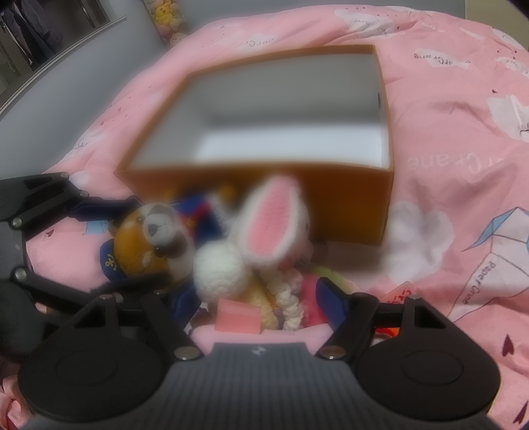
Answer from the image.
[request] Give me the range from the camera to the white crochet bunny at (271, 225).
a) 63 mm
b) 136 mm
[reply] b
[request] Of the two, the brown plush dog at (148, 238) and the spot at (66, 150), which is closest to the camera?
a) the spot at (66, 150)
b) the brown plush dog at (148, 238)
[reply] b
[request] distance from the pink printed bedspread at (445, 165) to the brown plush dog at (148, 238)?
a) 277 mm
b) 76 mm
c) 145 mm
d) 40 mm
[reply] a
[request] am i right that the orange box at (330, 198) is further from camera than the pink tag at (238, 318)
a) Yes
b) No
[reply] a
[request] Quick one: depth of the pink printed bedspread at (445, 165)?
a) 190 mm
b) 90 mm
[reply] a
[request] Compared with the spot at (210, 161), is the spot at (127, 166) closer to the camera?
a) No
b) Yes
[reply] b
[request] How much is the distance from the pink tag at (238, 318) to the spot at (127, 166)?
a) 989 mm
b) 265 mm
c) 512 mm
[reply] b
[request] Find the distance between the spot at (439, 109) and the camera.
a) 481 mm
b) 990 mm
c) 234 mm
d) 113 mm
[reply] c
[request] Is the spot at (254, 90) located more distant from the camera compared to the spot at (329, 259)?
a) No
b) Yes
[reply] b
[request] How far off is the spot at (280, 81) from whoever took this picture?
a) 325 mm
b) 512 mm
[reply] a
